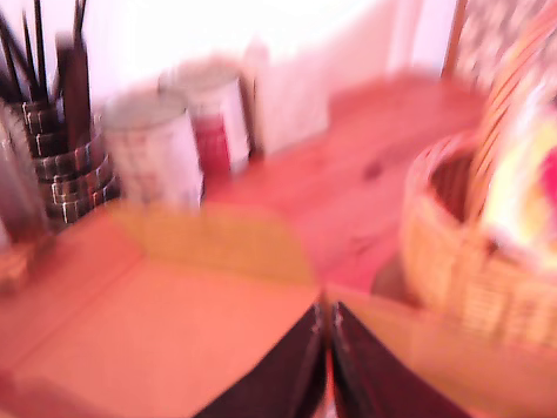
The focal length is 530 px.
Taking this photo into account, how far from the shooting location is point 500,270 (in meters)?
0.338

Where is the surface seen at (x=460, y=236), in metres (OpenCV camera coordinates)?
(0.126, 0.019, 0.363)

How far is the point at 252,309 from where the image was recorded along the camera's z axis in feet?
1.384

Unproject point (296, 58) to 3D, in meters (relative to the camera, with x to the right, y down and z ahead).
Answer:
(0.023, -0.190, 0.666)

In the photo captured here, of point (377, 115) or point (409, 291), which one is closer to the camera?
point (409, 291)

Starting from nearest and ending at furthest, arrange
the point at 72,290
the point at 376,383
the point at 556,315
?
the point at 376,383 → the point at 556,315 → the point at 72,290

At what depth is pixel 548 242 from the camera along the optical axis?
12.52 inches

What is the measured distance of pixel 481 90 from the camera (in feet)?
2.657

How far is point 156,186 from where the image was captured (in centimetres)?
59.3

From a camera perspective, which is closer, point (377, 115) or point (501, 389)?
point (501, 389)

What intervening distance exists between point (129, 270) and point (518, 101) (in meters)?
0.359

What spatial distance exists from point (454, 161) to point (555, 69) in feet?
1.343

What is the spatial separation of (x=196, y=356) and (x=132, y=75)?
0.393 meters

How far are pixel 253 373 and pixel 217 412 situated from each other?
0.047 ft

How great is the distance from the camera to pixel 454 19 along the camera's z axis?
0.904 meters

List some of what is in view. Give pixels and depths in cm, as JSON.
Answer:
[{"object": "basket", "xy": [489, 270], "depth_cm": 34.5}, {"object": "box", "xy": [183, 327], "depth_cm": 41.8}]

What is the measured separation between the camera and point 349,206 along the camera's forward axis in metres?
0.597

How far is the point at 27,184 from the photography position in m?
0.570
